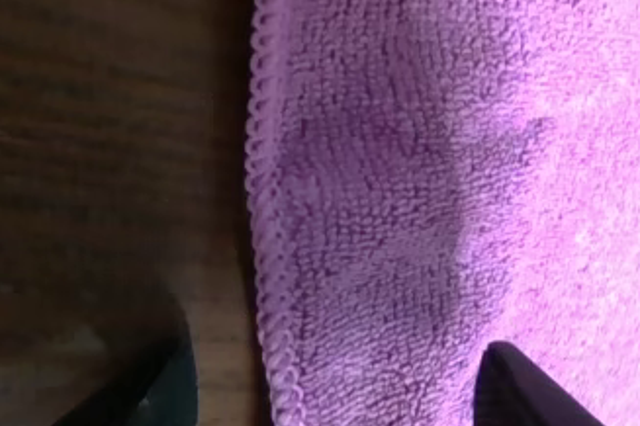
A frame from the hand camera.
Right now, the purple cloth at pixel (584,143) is 75 mm from the gripper tips.
